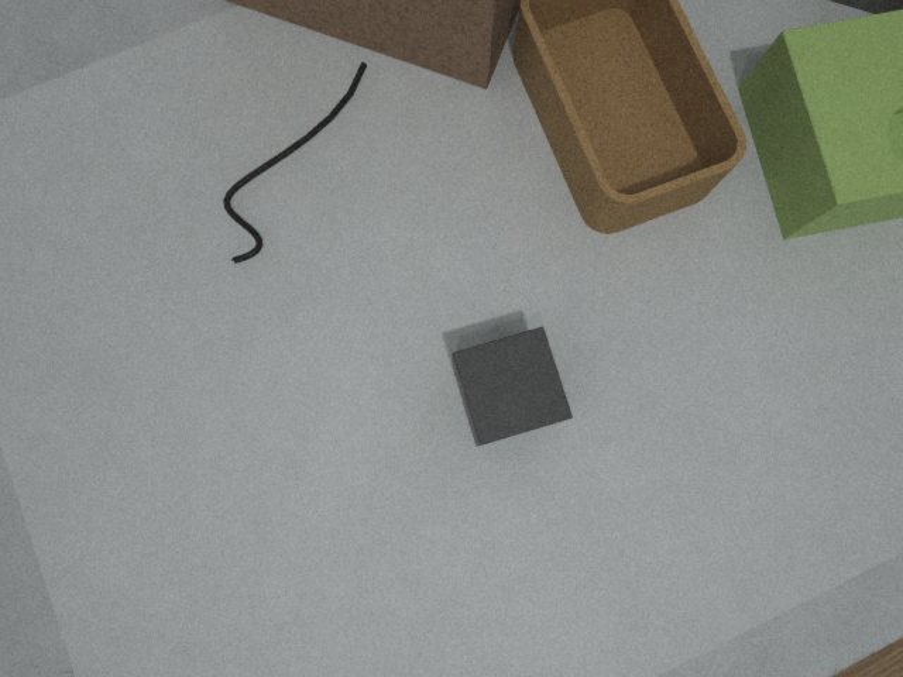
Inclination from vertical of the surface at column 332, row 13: 0 deg
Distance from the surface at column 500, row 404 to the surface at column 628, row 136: 14.9 cm
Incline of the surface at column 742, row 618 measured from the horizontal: 0 deg
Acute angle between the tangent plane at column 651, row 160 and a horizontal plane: 0 deg
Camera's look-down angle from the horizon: 80 deg
